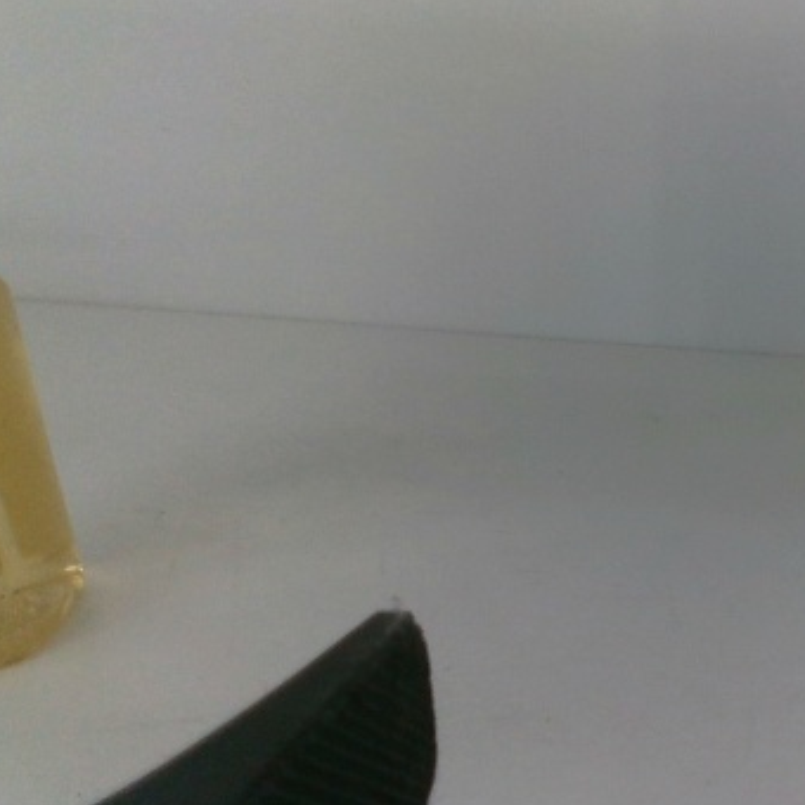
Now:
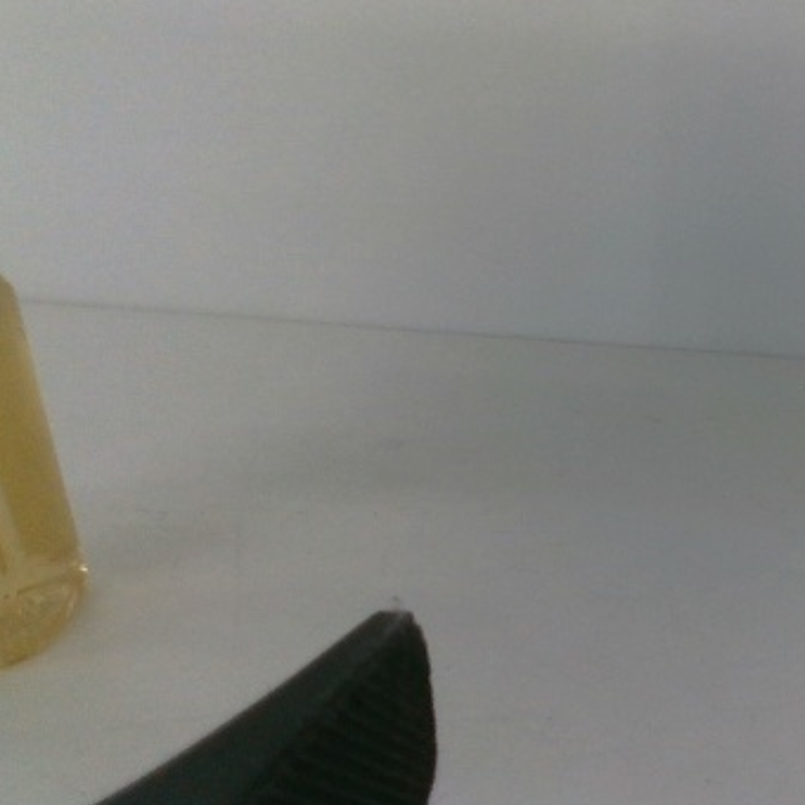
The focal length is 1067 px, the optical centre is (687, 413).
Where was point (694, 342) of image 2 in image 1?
[695, 340]
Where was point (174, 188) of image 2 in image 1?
[172, 185]
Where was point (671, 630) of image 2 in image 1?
[671, 631]
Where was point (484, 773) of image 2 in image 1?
[482, 774]
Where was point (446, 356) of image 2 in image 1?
[445, 354]
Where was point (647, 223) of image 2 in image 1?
[647, 221]
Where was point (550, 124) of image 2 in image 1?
[550, 121]
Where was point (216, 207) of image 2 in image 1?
[215, 204]
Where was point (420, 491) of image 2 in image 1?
[419, 490]
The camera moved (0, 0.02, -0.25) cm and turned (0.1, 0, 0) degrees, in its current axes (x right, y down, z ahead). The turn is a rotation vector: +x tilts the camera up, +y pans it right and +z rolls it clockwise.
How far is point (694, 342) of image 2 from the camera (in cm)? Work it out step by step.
In image 1: (695, 340)
Lens distortion: small
Corrected for the turn = (695, 340) rotated by (-0.1, 0, 0) degrees = (695, 342)
Parallax in x = 695 - 694 = 1 px, too small to triangulate
Estimated depth ≈ 64.6 cm
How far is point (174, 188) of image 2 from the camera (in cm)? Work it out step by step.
In image 1: (172, 185)
Lens distortion: small
Corrected for the turn = (172, 185) rotated by (-0.1, 0, 0) degrees = (172, 187)
Parallax in x = 172 - 174 = -2 px, too small to triangulate
Estimated depth ≈ 61.6 cm
